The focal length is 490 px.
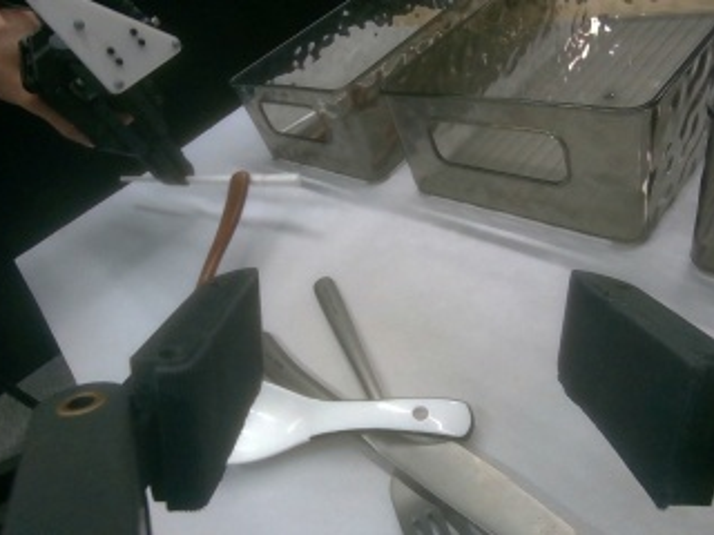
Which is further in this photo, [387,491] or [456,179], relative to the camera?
[456,179]

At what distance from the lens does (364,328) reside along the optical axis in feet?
0.861

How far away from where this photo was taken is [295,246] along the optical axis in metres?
0.341

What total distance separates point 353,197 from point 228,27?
95.7 cm

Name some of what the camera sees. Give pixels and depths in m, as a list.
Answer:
- white spoon (342, 422): 0.206 m

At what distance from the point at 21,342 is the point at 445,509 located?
138.5cm

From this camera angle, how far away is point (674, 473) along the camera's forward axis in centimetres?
7.3

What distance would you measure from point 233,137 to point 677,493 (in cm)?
51.9

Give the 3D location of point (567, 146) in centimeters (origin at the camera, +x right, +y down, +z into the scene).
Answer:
(9.6, -5.5, 21.8)

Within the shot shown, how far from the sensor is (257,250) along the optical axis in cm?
35.4

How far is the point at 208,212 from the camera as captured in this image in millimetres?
422

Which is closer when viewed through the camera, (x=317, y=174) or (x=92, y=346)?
(x=92, y=346)

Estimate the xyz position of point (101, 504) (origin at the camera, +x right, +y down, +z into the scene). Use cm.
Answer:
(-2.6, 2.4, 4.9)

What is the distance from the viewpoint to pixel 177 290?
35.5 cm

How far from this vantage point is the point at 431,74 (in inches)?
12.34

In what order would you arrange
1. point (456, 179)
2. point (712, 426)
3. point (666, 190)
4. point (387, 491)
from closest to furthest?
point (712, 426) → point (387, 491) → point (666, 190) → point (456, 179)

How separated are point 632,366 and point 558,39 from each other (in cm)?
40.4

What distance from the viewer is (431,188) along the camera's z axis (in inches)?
12.53
